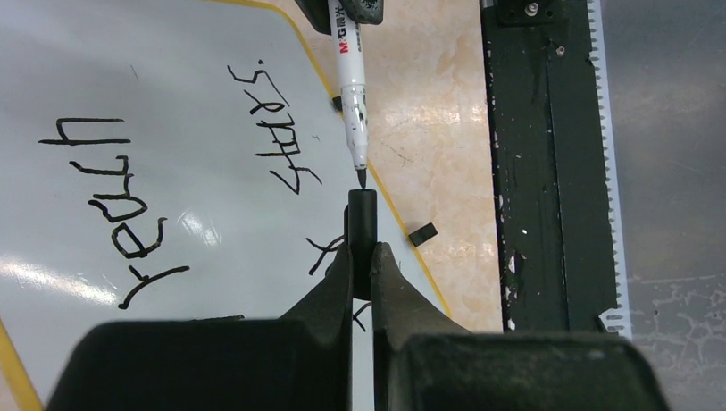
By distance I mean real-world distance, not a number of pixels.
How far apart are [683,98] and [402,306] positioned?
0.49 m

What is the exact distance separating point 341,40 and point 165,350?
0.12 metres

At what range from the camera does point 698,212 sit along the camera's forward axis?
0.40m

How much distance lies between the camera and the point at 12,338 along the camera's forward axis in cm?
15.7

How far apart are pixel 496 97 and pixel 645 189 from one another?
0.610ft

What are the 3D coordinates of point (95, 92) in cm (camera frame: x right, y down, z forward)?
(-15.2, -6.4, 21.8)

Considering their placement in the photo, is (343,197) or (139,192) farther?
(343,197)

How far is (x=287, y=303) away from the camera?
0.25 meters

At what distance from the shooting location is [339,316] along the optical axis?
0.259 ft

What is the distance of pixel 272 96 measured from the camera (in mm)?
314

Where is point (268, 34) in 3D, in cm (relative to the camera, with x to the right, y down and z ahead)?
(-8.4, -15.1, 34.0)

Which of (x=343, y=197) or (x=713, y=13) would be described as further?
(x=713, y=13)

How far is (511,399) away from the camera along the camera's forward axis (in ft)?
0.10

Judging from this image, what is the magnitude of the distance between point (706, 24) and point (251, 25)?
1.602ft

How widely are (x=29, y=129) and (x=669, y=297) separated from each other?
542 mm

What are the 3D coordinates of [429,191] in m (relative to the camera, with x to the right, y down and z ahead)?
(0.069, -0.014, 0.396)

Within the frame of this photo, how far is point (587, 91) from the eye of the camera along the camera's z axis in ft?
1.33

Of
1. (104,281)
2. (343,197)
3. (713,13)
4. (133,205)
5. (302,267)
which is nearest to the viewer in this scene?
(104,281)

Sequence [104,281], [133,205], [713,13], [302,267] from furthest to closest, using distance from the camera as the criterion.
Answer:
[713,13] > [302,267] > [133,205] > [104,281]

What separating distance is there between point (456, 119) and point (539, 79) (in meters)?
0.10

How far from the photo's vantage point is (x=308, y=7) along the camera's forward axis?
131mm

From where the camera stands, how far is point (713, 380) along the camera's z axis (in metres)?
0.39

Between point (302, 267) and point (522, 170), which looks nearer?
point (302, 267)
